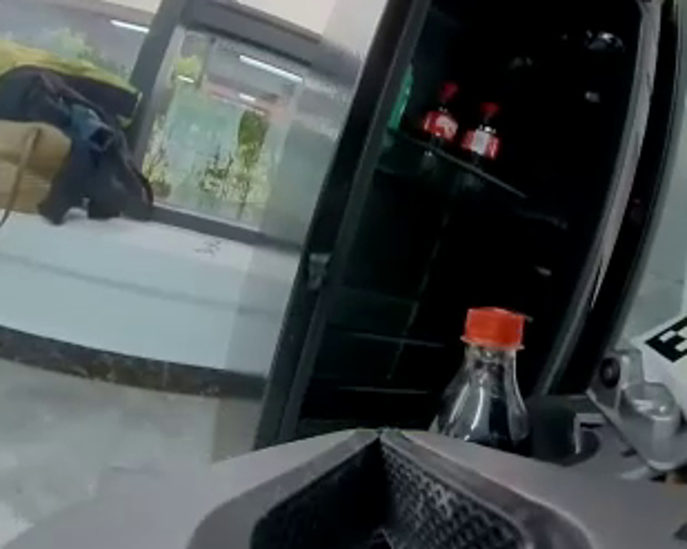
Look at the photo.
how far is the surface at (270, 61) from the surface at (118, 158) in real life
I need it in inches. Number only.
21.4
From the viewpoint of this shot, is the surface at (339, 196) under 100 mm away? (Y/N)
N.
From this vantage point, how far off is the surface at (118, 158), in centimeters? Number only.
71.6
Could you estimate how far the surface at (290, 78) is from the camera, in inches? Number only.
38.3
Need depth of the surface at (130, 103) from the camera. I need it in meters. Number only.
0.750
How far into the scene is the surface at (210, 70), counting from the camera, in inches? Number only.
35.3
